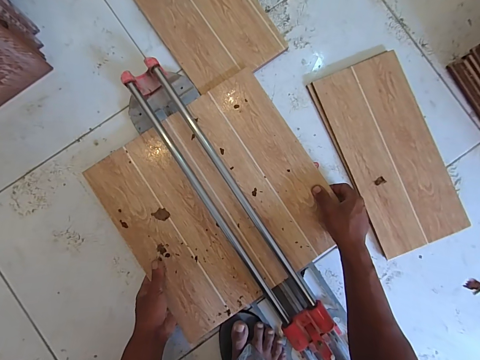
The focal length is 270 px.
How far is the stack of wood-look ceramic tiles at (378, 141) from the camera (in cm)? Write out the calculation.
Endpoints: (348, 66), (428, 243)
Real size ≈ 40.5 cm
Apparent size = √((428 - 348)² + (243 - 66)²) = 194 px
Distance = focal length × real size / apparent size = 270 × 40.5 / 194 = 56.4 cm
